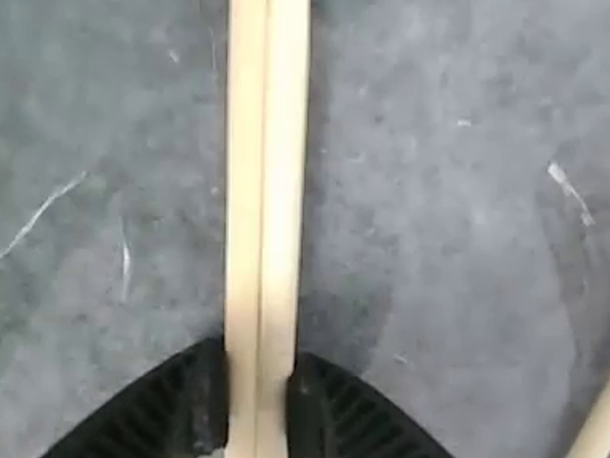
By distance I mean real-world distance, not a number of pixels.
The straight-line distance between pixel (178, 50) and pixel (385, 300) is 2 inches.
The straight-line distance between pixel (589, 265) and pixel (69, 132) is 3 inches.
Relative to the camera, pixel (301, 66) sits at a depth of 4 inches.
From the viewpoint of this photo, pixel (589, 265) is 4 inches away.
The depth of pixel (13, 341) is 5 inches.
